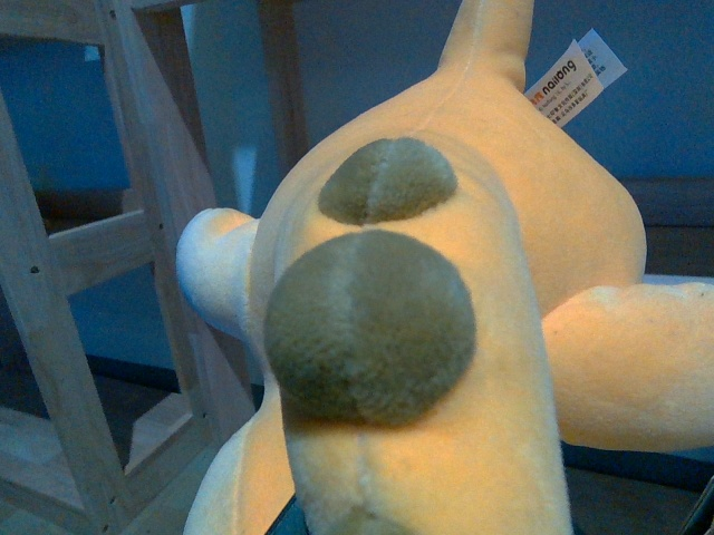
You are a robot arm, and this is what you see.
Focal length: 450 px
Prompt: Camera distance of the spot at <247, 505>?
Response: Around 11.1 cm.

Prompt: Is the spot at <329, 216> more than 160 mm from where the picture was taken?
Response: No.

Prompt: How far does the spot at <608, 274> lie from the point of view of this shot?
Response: Around 12.0 cm.

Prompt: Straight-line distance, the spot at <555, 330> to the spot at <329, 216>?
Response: Around 6.9 cm.

